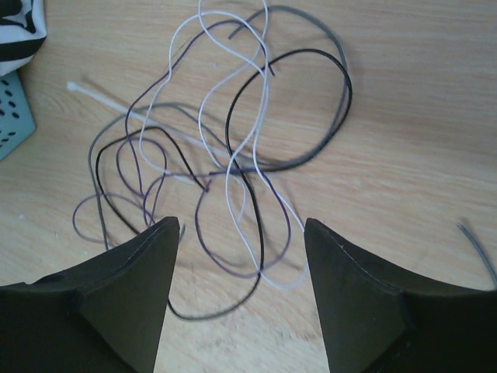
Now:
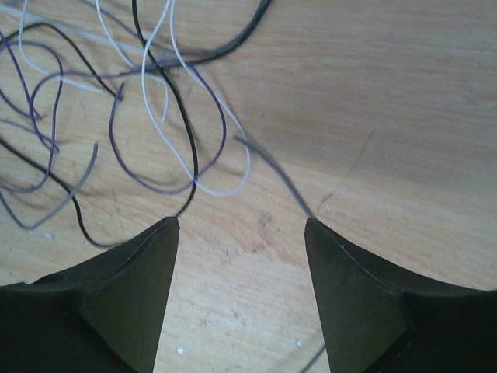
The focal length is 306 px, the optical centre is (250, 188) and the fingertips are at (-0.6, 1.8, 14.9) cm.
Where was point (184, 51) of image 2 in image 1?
[261, 160]
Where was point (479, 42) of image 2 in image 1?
out of view
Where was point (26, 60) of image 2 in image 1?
[141, 151]
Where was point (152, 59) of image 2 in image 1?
[236, 165]
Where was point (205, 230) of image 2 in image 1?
[264, 311]
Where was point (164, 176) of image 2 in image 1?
[234, 258]
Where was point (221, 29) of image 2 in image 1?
[294, 146]
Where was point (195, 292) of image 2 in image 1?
[249, 364]
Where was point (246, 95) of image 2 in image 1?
[311, 202]
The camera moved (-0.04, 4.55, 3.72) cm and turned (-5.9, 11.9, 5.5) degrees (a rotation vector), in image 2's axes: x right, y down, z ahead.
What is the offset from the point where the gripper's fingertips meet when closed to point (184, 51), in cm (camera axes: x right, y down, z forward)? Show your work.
In image 1: (261, 160)
Lens distortion: small
Without the rotation = (261, 160) rotated by (5.9, -11.9, -5.5) degrees = (192, 129)
Parallax in y = 129 - 51 = 78 px
Pixels from centre = 129 - 188 = -59 px
Depth = (focal length · move down - pixels from centre · move ahead) / parallax = (306 · 4.55 - (-59) · 3.72) / 78 = (1392.3 - (-219.48)) / 78 = 1611.78 / 78 = 20.7 cm
Right of the camera = (x - centre x) · depth / focal length = (184 - 250) · 20.7 / 306 = -4.5 cm
Down from the camera = (y - centre y) · depth / focal length = (51 - 188) · 20.7 / 306 = -9.3 cm
From the fingertips = (right, down, depth) - fingertips = (-4.5, -9.3, 20.7) - (-0.6, 1.8, 14.9) = (-3.9, -11.1, 5.8) cm
Between the fingers? no
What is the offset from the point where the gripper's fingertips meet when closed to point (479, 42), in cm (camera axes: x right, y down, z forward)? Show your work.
In image 1: out of view, so can't triangulate
Estimated depth ≈ 17.1 cm
Right of the camera ≈ 13.0 cm
Down from the camera ≈ -8.3 cm
From the fingertips = (right, down, depth) - fingertips = (13.0, -8.3, 17.1) - (-0.6, 1.8, 14.9) = (13.6, -10.1, 2.2) cm
Between the fingers? no
